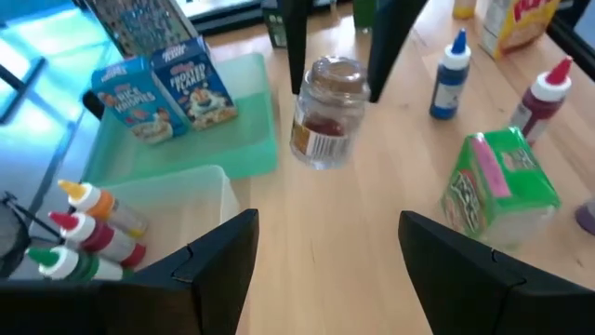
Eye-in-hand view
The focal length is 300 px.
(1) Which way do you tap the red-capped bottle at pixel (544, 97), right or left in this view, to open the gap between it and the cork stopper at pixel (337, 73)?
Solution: Right.
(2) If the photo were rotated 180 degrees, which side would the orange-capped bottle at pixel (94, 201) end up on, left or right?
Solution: Right.
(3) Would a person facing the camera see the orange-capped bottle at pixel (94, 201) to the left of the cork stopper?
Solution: No.
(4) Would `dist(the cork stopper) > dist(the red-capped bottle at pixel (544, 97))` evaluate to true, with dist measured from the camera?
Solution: No.
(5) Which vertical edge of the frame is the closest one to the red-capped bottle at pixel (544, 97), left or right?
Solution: Right.
